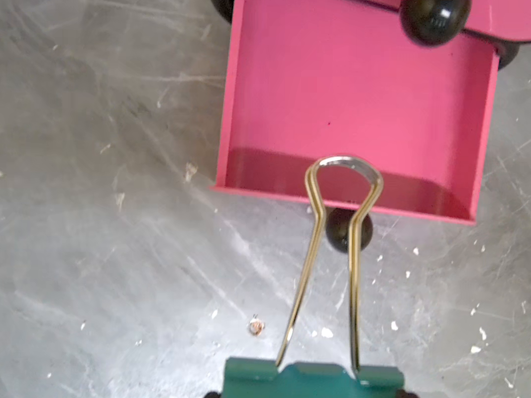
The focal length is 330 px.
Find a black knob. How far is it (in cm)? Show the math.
Pixel: (435, 0)
Edge pixels: (400, 5), (470, 5)
Apparent size = 470 - 400 = 70 px
Actual size ≈ 2.9 cm
Distance = focal length × actual size / apparent size = 330 × 2.9 / 70 = 13.7 cm
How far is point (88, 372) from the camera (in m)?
0.20
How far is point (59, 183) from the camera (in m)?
0.19
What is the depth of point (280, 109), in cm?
21.4
